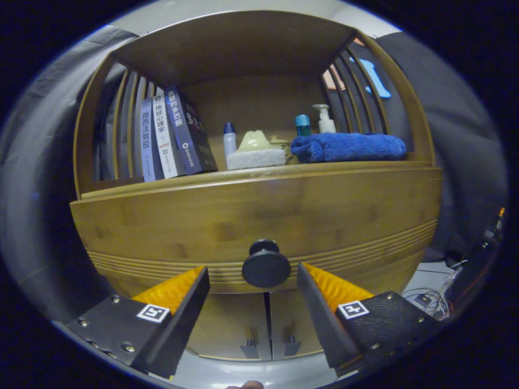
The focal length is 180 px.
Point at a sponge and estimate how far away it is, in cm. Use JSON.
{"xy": [270, 157], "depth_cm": 20.1}
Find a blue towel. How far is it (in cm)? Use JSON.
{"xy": [320, 147], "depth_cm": 22.6}
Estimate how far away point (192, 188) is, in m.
0.157
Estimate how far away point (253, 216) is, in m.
0.161
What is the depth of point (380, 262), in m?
0.168
